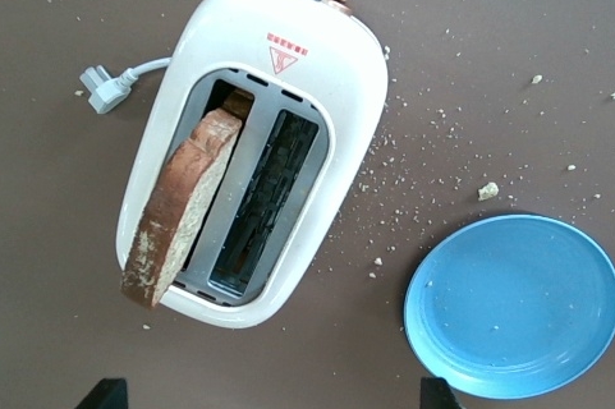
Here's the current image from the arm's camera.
**which direction should the robot hand go, and how much, to face the white toaster seen at column 315, row 41 straight on
In cm, please.**
1.4 to the right, 14.0 up

**How far does the hand have to reach forward to get level with the white toaster seen at column 315, row 41, in cm?**
12.1

**How far should I advance the hand so its fingertips are level with the blue plate seen at column 514, row 303, in cm?**
31.3

**Does the end effector need a leftward or rightward shift to align with the blue plate seen at column 514, row 303?**
right

